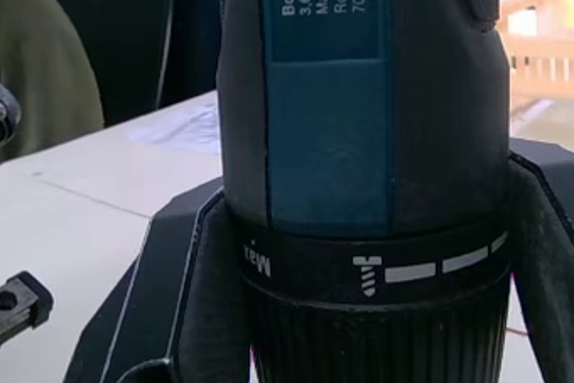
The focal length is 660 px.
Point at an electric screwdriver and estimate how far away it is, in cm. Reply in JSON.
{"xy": [363, 66], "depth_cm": 7.2}
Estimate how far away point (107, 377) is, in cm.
6.1
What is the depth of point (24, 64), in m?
0.932
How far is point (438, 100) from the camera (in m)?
0.073
